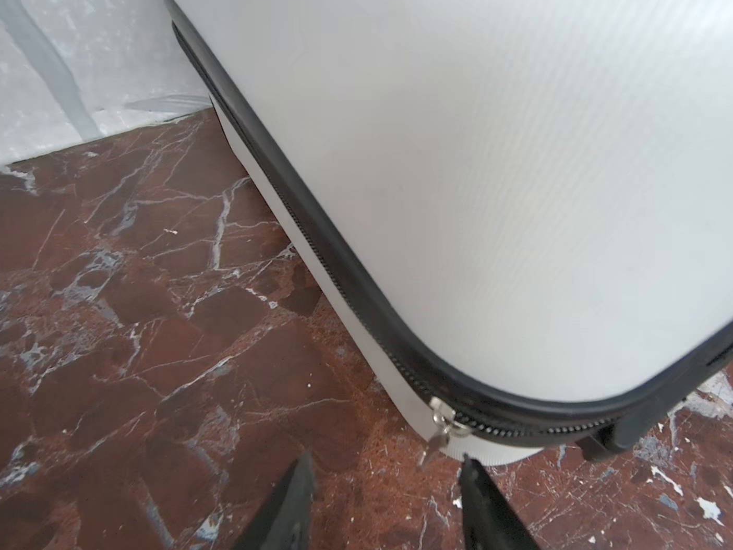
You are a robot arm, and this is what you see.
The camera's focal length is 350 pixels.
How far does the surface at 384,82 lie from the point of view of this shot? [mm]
It's 72 mm away.
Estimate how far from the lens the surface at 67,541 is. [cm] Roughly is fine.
It's 18 cm away.
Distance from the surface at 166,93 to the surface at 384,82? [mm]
Best guess: 430 mm.
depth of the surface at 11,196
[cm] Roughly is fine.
Somewhere near 32 cm.
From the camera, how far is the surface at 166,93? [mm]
406 mm, roughly.
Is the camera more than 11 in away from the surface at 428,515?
No.
